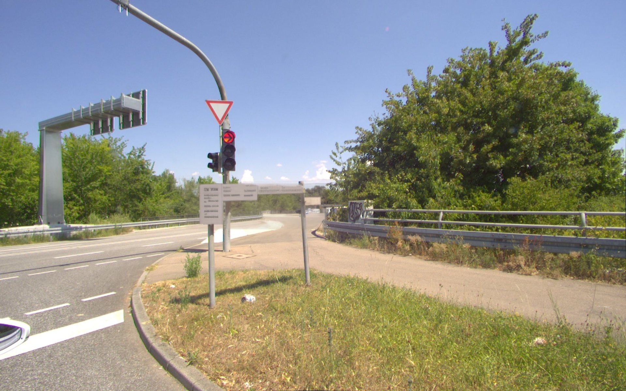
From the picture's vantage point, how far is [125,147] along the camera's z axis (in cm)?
3581

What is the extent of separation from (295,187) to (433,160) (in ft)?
16.7

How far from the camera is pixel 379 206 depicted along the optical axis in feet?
33.1

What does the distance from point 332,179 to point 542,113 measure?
11.7m

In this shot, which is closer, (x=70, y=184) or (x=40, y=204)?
(x=40, y=204)

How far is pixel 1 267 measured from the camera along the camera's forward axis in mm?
8401

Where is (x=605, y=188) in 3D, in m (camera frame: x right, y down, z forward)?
(9.56, -0.42, 10.47)

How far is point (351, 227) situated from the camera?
10344mm

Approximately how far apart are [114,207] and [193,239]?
21.6 m

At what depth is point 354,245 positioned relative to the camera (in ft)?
31.5

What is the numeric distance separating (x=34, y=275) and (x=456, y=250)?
9.37 meters

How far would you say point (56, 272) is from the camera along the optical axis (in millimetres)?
7410

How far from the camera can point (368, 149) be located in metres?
11.6

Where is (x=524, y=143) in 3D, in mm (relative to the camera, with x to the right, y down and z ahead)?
(5486, -1449, 8337)

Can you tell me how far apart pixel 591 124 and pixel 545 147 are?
12.2 ft

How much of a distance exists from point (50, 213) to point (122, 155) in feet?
30.7

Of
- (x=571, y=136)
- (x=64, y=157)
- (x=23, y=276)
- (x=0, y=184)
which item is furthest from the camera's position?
(x=64, y=157)

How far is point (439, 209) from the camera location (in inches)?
308

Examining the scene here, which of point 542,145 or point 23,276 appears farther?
point 542,145

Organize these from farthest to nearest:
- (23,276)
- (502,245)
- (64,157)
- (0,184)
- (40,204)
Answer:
(64,157), (40,204), (0,184), (23,276), (502,245)

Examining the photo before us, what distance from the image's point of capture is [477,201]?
839 cm

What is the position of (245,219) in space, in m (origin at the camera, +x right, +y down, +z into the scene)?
(-0.95, 0.25, 4.48)

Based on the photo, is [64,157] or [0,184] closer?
[0,184]
